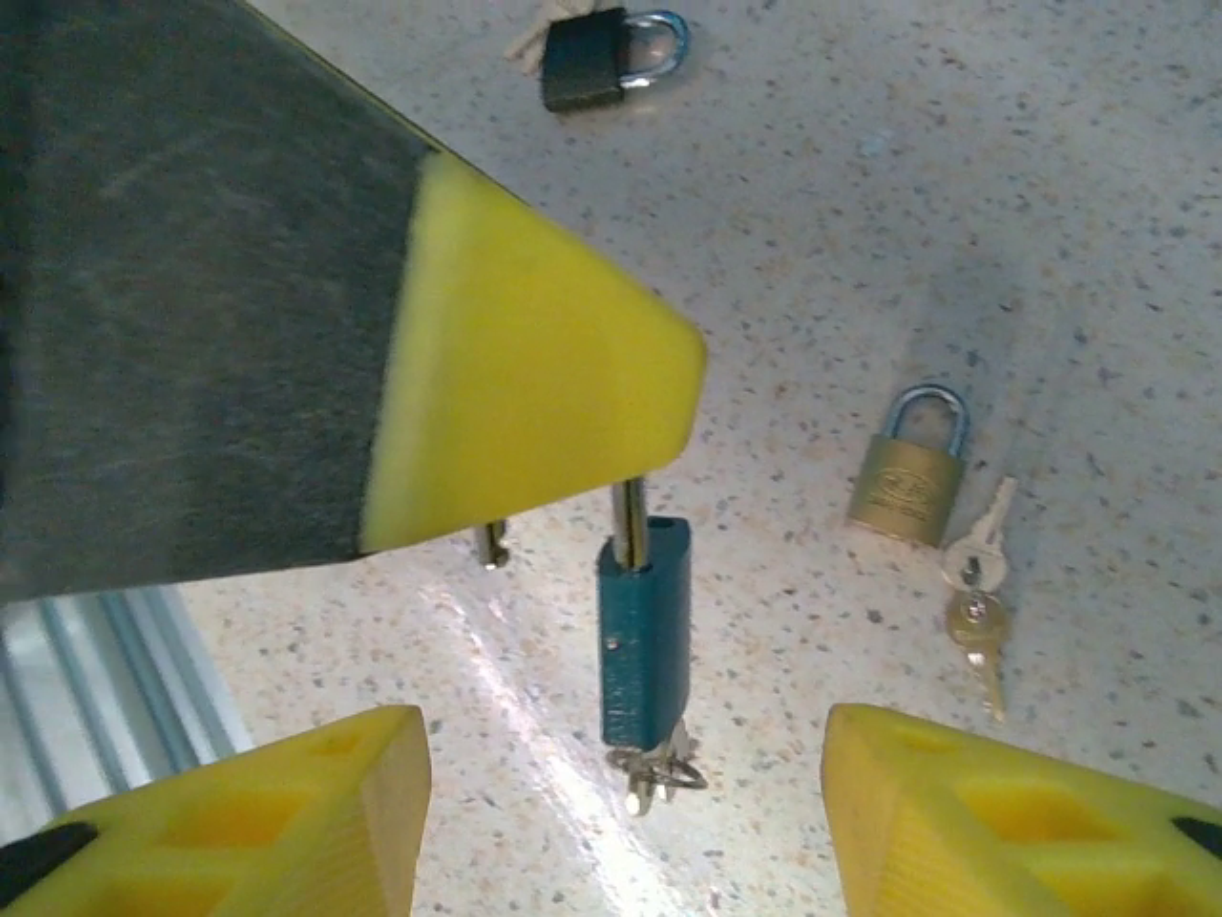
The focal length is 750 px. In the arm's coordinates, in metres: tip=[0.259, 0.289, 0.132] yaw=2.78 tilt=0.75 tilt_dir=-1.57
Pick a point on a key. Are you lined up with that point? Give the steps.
Key: pixel (650, 774)
Where the gripper would land, going straight down: (629, 742)
Offset right in the picture ≈ -0.001 m
Offset up in the picture ≈ -0.006 m
Picture right, in the arm's axes = (cos(yaw), sin(yaw)) = (cos(2.78), sin(2.78)) = (-0.935, 0.354)
Picture up, in the arm's axes = (-sin(yaw), cos(yaw)) = (-0.354, -0.935)
Move = offset right × picture right + offset up × picture up = -0.001 × (-0.935, 0.354) + (-0.006) × (-0.354, -0.935) = (0.003, 0.005) m
Target = tip + move = (0.259, 0.289) + (0.003, 0.005) = (0.262, 0.294) m
Length of the move = √(0.003² + 0.005²) = 0.006 m
Lined up (within 0.02 m)? 0.006 < 0.02, so yes
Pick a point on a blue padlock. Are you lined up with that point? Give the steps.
Blue padlock: pixel (644, 631)
Where the gripper would land, going straight down: (629, 742)
Offset right in the picture ≈ 0.003 m
Offset up in the picture ≈ 0.014 m
Picture right, in the arm's axes = (cos(yaw), sin(yaw)) = (cos(2.78), sin(2.78)) = (-0.935, 0.354)
Picture up, in the arm's axes = (-sin(yaw), cos(yaw)) = (-0.354, -0.935)
Move = offset right × picture right + offset up × picture up = 0.003 × (-0.935, 0.354) + 0.014 × (-0.354, -0.935) = (-0.008, -0.012) m
Target = tip + move = (0.259, 0.289) + (-0.008, -0.012) = (0.251, 0.277) m
Length of the move = √((-0.008)² + (-0.012)²) = 0.014 m
Lined up (within 0.02 m)? 0.014 < 0.02, so yes
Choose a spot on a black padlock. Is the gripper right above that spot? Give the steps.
Black padlock: pixel (602, 54)
Where the gripper would land, going straight down: (629, 742)
Offset right in the picture ≈ -0.039 m
Offset up in the picture ≈ 0.202 m
Picture right, in the arm's axes = (cos(yaw), sin(yaw)) = (cos(2.78), sin(2.78)) = (-0.935, 0.354)
Picture up, in the arm's axes = (-sin(yaw), cos(yaw)) = (-0.354, -0.935)
Move = offset right × picture right + offset up × picture up = -0.039 × (-0.935, 0.354) + 0.202 × (-0.354, -0.935) = (-0.035, -0.203) m
Target = tip + move = (0.259, 0.289) + (-0.035, -0.203) = (0.224, 0.086) m
Length of the move = √((-0.035)² + (-0.203)²) = 0.206 m
Lined up (within 0.02 m)? 0.206 ≥ 0.02, so no
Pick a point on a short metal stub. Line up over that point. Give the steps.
Short metal stub: pixel (493, 545)
Where the gripper would land, going straight down: (629, 742)
Offset right in the picture ≈ -0.012 m
Offset up in the picture ≈ 0.024 m
Picture right, in the arm's axes = (cos(yaw), sin(yaw)) = (cos(2.78), sin(2.78)) = (-0.935, 0.354)
Picture up, in the arm's axes = (-sin(yaw), cos(yaw)) = (-0.354, -0.935)
Move = offset right × picture right + offset up × picture up = -0.012 × (-0.935, 0.354) + 0.024 × (-0.354, -0.935) = (0.003, -0.027) m
Target = tip + move = (0.259, 0.289) + (0.003, -0.027) = (0.262, 0.262) m
Length of the move = √(0.003² + (-0.027)²) = 0.027 m
Lined up before the move (within 0.02 m)? 0.027 ≥ 0.02, so no
